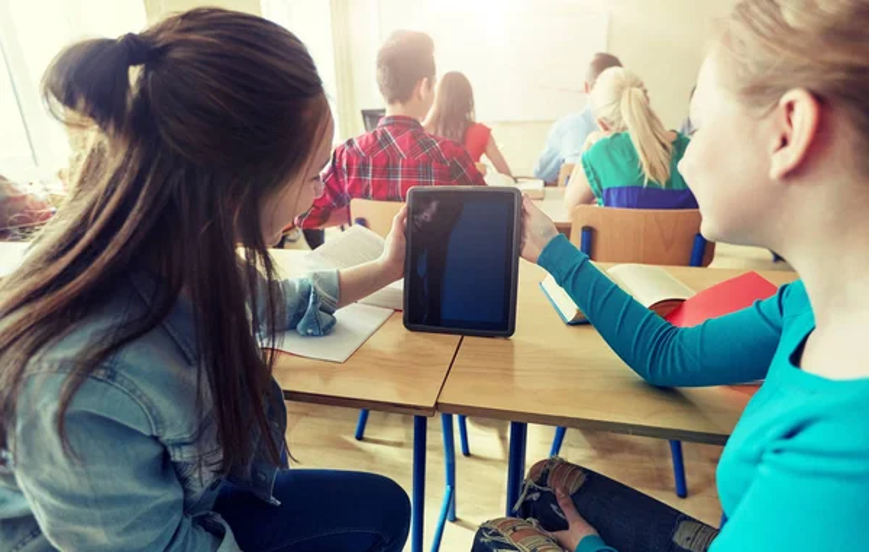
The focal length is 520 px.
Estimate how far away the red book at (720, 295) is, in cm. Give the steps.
Opposite edges: (668, 321), (769, 280)
True size: about 19.2 cm
Apparent size = sqrt((769 - 668)^2 + (321 - 280)^2) = 109 px
Depth = focal length * true size / apparent size = 520 * 19.2 / 109 = 91.6 cm
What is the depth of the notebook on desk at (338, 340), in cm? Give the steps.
Opposite edges: (288, 353), (392, 309)
True size: about 20.6 cm
Apparent size = sqrt((392 - 288)^2 + (353 - 309)^2) = 113 px
Depth = focal length * true size / apparent size = 520 * 20.6 / 113 = 94.8 cm
